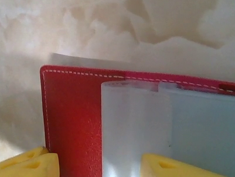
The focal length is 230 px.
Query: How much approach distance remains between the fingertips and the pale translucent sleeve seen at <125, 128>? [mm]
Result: Roughly 31 millimeters
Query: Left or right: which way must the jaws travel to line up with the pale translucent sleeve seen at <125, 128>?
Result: Right
